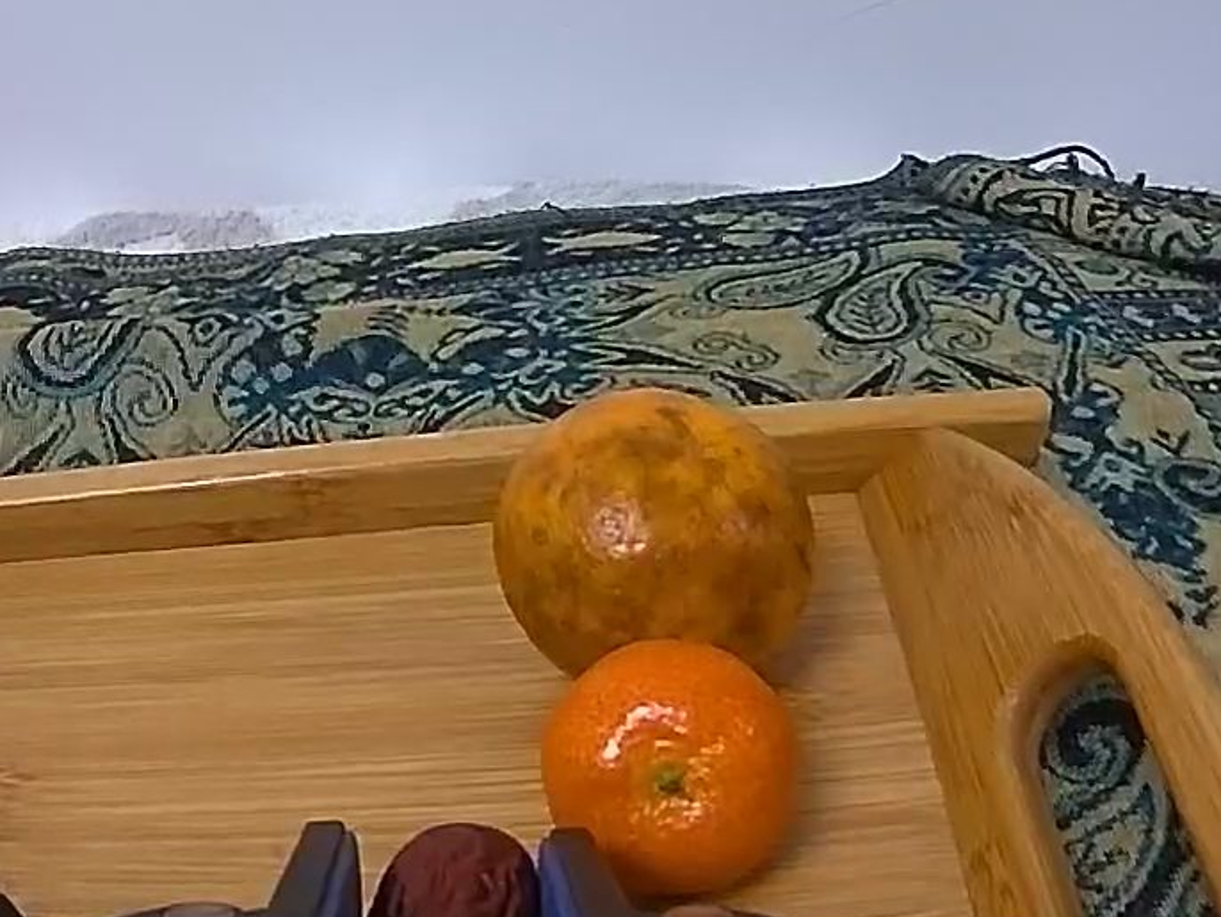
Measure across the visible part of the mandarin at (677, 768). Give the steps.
Physical size ≈ 3.8 cm
Edges: (581, 679), (775, 859)
Size in the image = √((775 − 581)² + (859 − 679)²) = 265 px
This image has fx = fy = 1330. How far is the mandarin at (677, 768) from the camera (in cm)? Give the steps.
Distance = focal length × physical size ÷ size in the image = 1330 × 3.8 ÷ 265 = 19.1 cm
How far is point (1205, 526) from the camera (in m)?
0.25
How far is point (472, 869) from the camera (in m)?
0.13
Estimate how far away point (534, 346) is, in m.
0.36
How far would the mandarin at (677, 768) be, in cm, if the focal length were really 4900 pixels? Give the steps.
Distance = focal length × physical size ÷ size in the image = 4900 × 3.8 ÷ 265 = 70.3 cm
